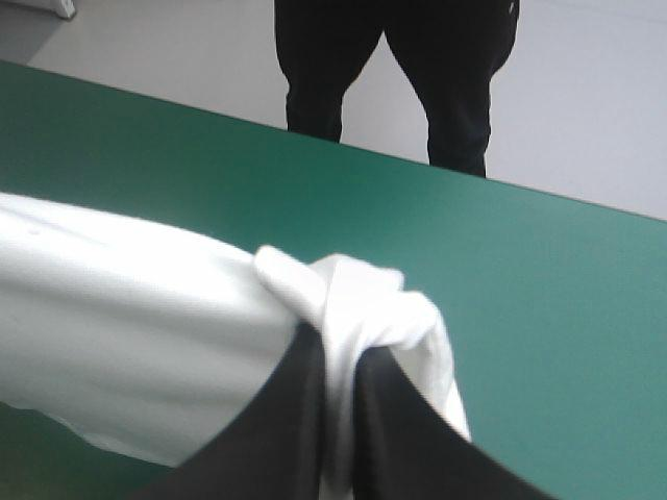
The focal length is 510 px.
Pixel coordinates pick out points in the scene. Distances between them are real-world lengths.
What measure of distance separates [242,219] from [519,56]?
1.64 m

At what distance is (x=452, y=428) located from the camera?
0.08 metres

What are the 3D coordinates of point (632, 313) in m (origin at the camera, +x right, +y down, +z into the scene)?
(0.310, 0.090, 0.538)

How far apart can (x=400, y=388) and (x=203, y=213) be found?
545 millimetres

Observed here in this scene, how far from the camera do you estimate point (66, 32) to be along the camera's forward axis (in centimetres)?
208.3

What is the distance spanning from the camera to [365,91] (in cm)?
183.7

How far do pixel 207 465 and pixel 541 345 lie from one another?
51.5cm

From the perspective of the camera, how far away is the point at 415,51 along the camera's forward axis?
0.90 m

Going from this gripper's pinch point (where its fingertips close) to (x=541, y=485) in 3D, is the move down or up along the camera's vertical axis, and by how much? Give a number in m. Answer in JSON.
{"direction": "down", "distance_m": 0.194}

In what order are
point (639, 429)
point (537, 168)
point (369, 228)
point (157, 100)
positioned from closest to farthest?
point (639, 429)
point (369, 228)
point (157, 100)
point (537, 168)

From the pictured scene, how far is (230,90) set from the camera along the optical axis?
1.91 m

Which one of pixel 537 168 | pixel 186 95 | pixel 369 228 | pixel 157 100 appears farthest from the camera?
pixel 186 95

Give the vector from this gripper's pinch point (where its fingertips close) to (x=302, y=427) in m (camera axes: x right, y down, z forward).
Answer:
(-0.006, -0.002, -0.045)

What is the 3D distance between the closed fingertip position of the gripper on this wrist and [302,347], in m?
0.02

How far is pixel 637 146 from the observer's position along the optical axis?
1670 millimetres

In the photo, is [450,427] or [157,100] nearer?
[450,427]

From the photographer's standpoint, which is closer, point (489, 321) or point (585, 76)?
point (489, 321)

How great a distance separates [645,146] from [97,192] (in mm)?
1673

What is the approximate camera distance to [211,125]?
685 millimetres

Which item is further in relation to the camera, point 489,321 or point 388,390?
point 489,321

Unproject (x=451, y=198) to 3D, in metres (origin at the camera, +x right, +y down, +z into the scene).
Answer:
(0.144, -0.033, 0.617)

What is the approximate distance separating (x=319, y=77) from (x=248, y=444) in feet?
3.27

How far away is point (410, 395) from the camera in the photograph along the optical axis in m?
0.09

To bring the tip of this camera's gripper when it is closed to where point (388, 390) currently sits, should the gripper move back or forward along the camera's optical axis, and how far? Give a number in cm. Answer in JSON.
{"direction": "back", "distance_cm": 3.4}

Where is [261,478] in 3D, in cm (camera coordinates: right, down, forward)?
(-0.9, 3.1, 6.3)

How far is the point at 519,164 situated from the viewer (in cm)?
164.0

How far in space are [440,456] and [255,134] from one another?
2.082ft
